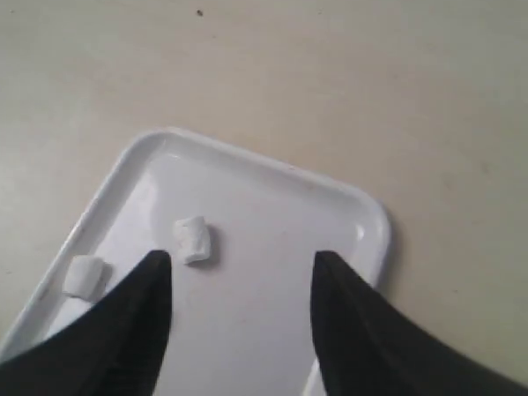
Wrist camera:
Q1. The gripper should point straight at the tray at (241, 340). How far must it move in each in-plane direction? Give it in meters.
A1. left by 0.000, down by 0.113

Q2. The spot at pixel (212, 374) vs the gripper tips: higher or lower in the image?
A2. lower

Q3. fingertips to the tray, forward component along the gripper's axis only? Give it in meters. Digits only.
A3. 0.102

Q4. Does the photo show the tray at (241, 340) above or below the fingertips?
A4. below

